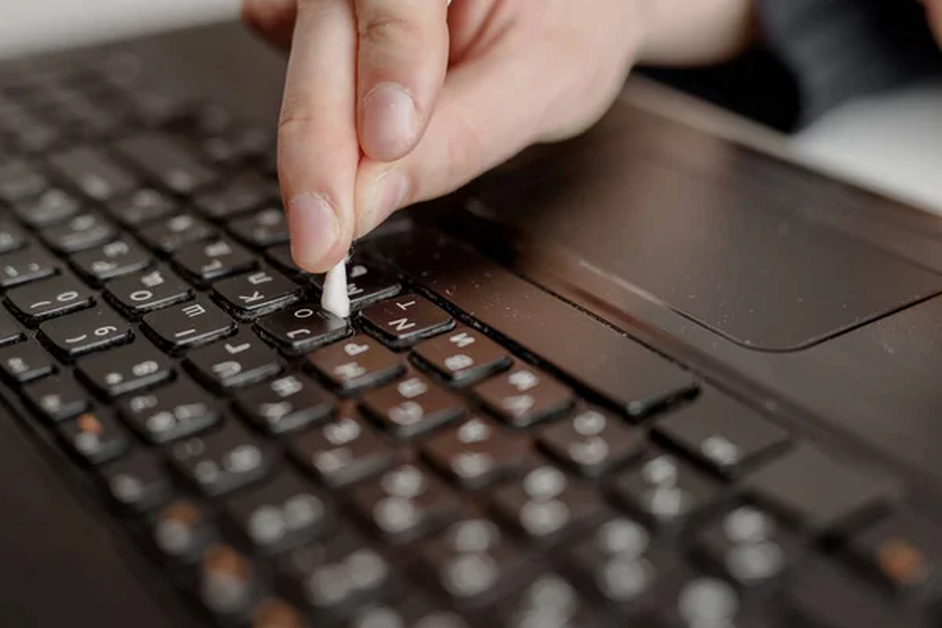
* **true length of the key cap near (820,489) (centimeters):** 2.1
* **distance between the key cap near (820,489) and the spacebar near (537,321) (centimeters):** 6.2
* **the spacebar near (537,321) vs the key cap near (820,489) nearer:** key cap
